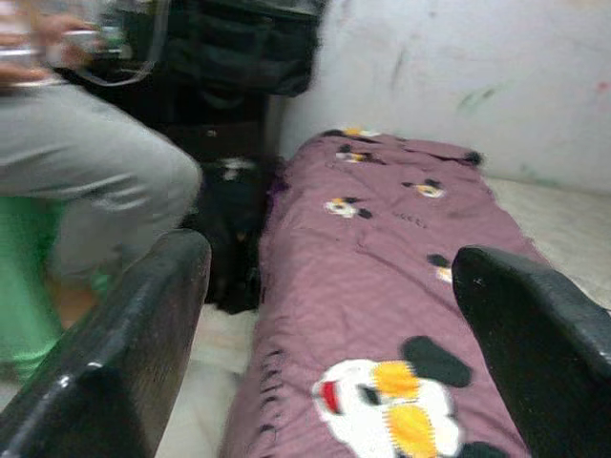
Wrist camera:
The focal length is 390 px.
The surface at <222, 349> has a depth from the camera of 111.1cm.
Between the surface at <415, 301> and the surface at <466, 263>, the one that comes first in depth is the surface at <466, 263>.
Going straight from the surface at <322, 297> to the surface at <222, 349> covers 56.6cm.
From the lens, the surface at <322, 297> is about 66.7cm away.
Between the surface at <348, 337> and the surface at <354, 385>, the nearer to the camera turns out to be the surface at <354, 385>.
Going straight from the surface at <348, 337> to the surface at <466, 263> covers 51.9cm.
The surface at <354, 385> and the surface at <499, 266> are 47.0cm apart.
